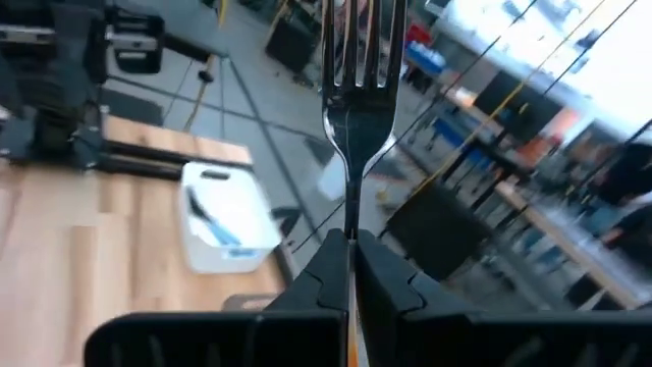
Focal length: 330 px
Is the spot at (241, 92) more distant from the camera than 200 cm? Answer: Yes.
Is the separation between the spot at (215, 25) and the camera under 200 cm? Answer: Yes.
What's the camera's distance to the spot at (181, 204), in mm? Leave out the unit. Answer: 578
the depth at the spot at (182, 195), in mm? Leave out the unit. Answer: 568
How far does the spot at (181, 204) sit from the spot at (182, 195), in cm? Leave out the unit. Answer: 2.1
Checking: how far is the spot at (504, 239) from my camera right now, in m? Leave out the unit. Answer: 2.432
